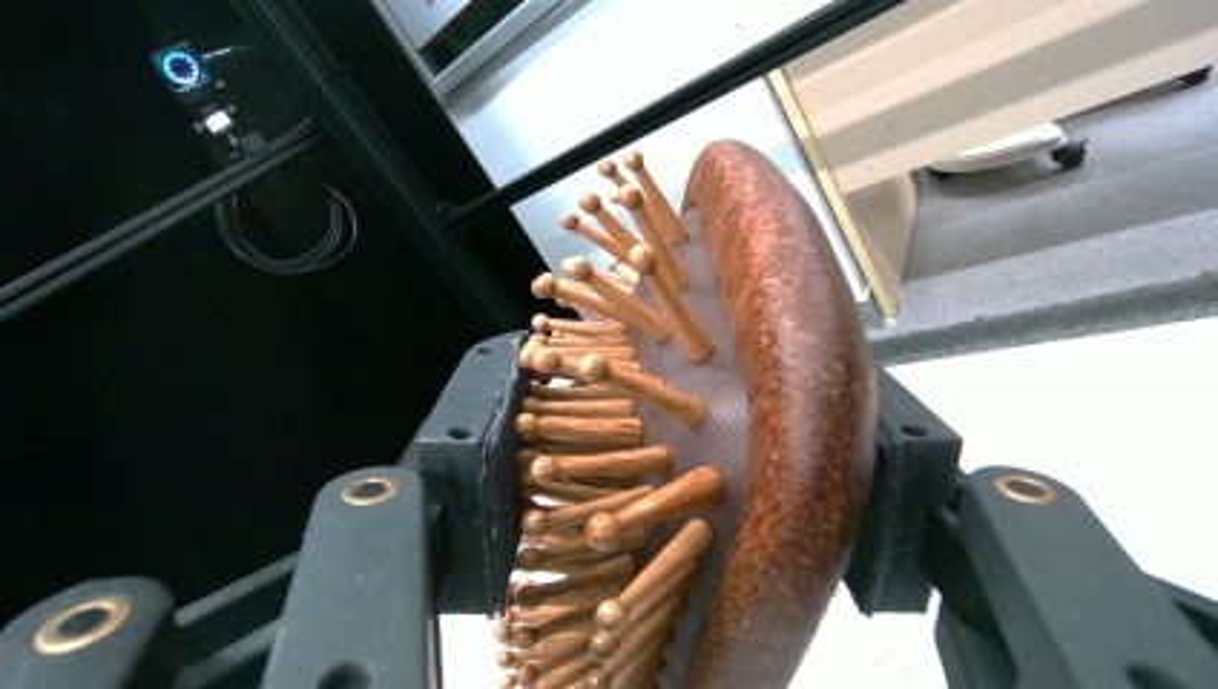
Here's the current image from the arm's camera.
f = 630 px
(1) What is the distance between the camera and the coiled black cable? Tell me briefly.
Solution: Estimated at 1358 millimeters.
